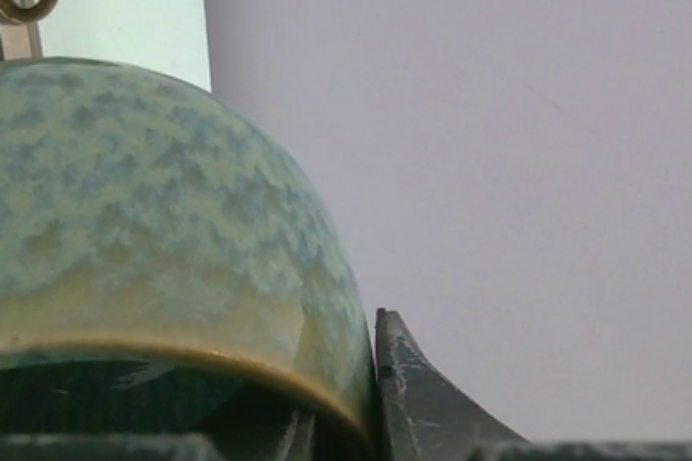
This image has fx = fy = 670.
Is the gap between the fingertips and the green mug near column 82, row 221 smaller than 3 centimetres? Reply YES or NO.
NO.
